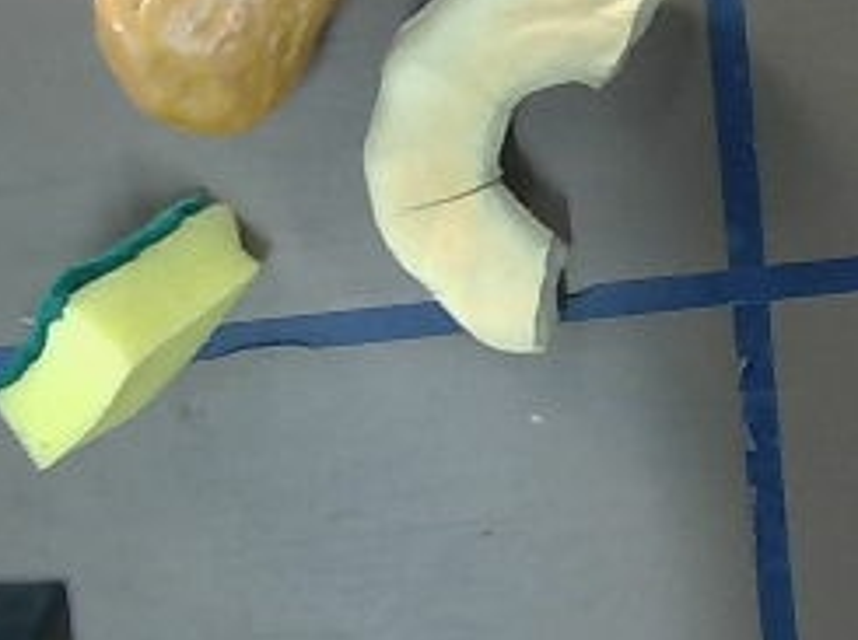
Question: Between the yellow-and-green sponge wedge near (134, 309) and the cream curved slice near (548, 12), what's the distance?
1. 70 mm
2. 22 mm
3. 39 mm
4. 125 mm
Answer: 4. 125 mm

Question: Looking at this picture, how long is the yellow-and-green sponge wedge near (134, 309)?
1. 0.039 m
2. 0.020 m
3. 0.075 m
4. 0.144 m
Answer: 3. 0.075 m

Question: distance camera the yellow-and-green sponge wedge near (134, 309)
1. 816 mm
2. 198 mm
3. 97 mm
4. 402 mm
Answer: 4. 402 mm

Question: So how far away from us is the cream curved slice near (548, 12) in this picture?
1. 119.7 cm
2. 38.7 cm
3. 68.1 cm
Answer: 2. 38.7 cm

